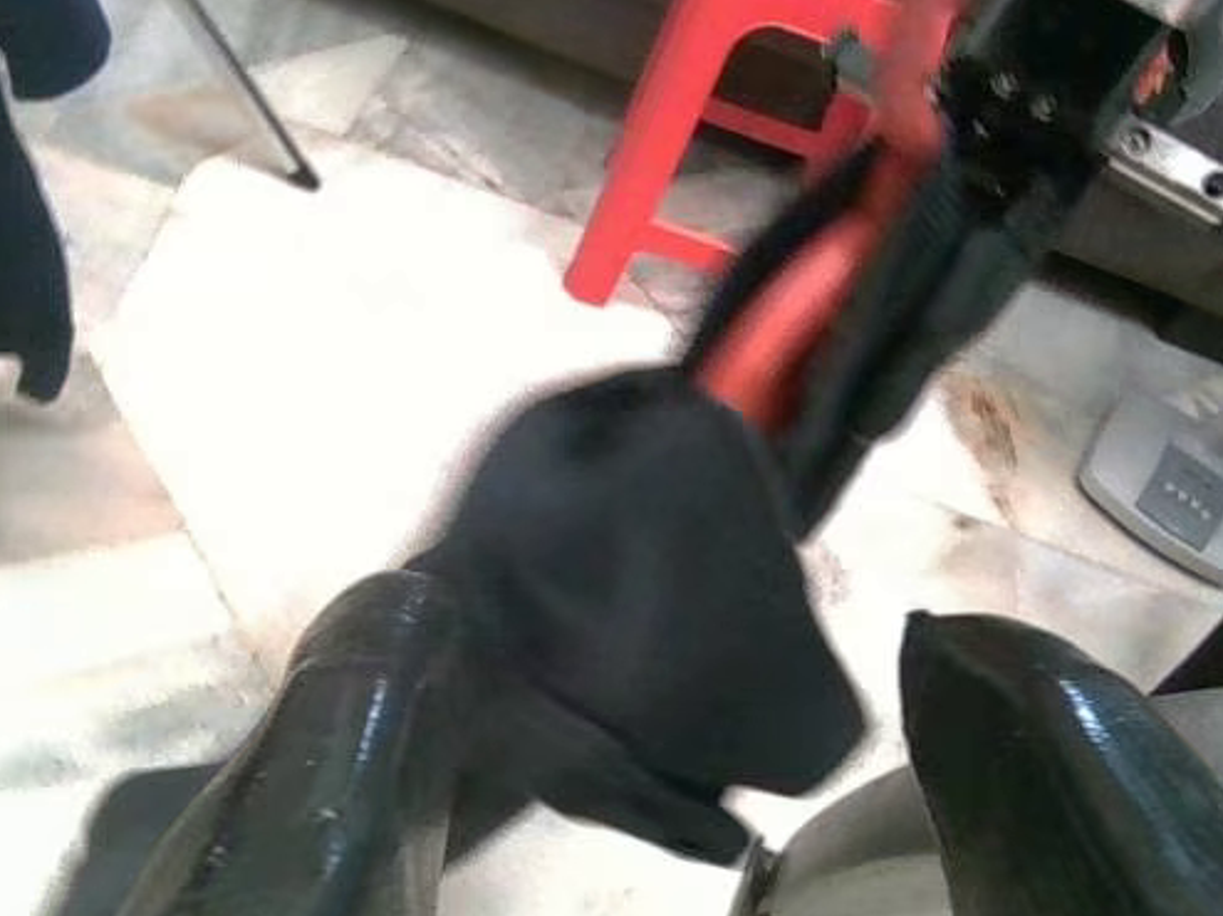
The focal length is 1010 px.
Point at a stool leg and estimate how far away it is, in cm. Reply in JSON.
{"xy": [674, 90], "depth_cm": 96.0}
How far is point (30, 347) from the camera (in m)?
0.754
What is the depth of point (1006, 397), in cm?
125.4
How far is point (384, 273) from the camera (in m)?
1.157
